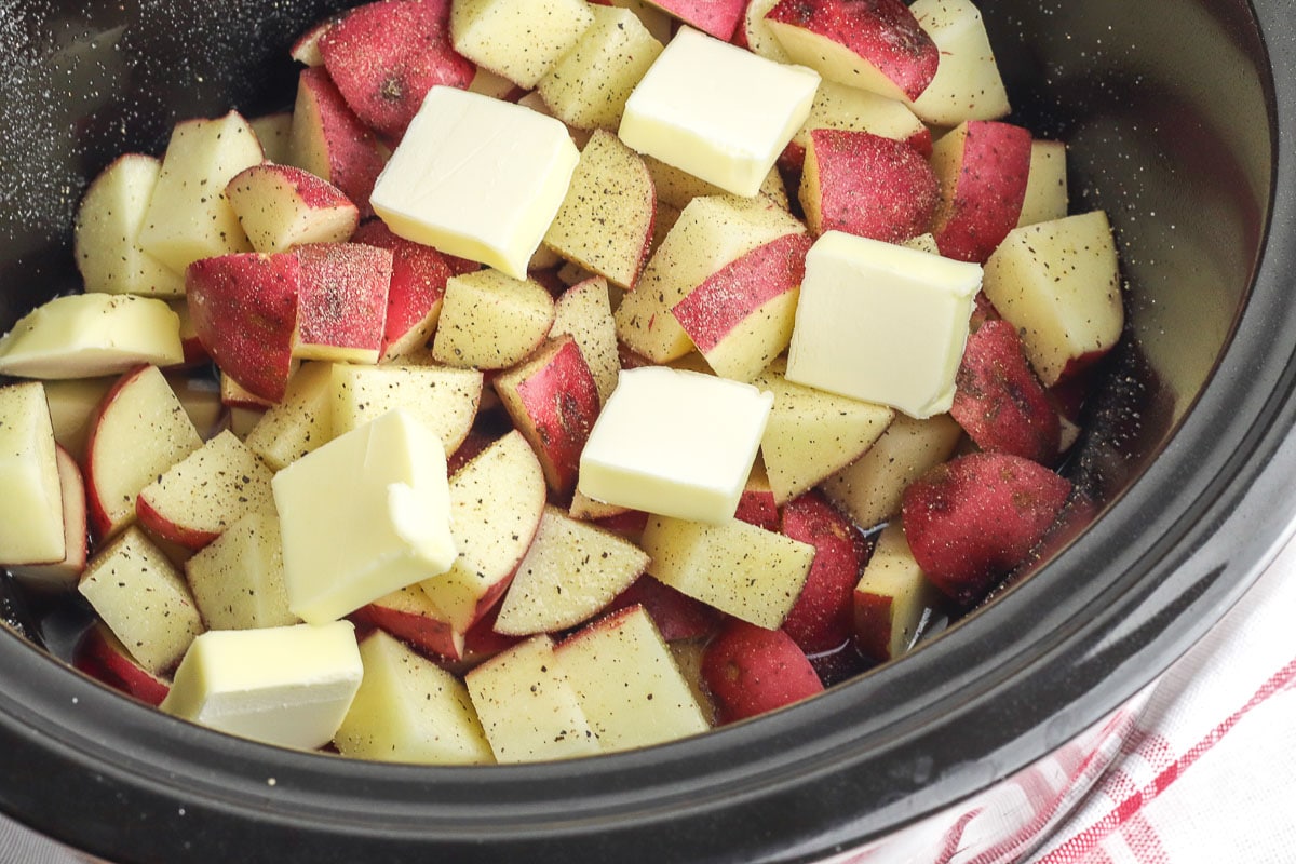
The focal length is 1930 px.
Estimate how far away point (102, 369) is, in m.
0.439
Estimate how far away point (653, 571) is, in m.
0.421
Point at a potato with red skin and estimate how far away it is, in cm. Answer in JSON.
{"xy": [980, 518], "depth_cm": 41.0}
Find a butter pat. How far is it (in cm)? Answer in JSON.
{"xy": [364, 517], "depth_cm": 38.3}
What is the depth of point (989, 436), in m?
0.428
